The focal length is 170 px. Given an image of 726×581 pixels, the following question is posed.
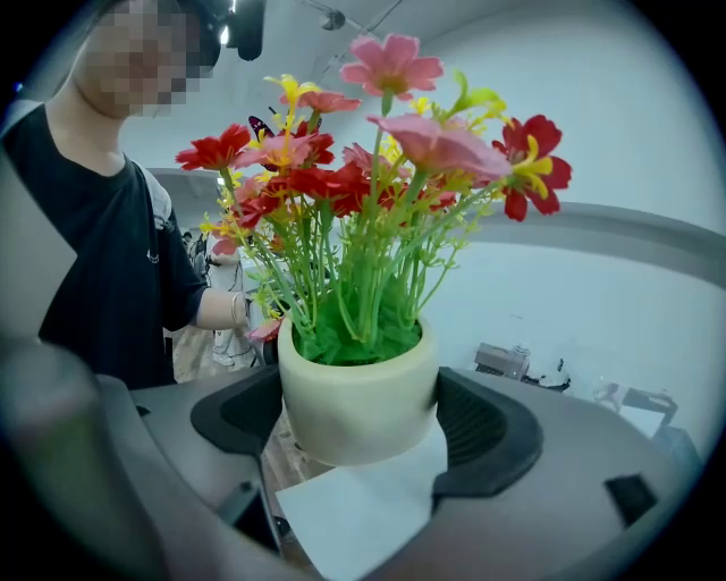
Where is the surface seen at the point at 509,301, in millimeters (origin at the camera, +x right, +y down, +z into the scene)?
(731, 84, 683)

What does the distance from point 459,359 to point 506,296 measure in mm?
444

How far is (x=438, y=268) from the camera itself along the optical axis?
39.39 inches

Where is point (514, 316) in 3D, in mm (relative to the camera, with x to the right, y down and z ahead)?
(748, 156, 663)

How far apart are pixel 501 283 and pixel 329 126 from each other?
9.150ft

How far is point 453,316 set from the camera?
3.049ft

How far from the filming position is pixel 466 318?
0.864 m

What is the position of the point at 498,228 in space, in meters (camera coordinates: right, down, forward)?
(0.704, -0.284, 0.716)

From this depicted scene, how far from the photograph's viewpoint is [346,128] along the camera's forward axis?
1572 millimetres

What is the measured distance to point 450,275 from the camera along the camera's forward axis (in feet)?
3.095

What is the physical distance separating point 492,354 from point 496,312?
22.2 cm

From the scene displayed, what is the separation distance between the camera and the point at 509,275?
26.97 inches

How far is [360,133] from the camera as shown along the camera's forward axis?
1.375 m

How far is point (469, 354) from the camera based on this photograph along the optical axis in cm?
83.7

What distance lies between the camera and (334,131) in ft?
5.902
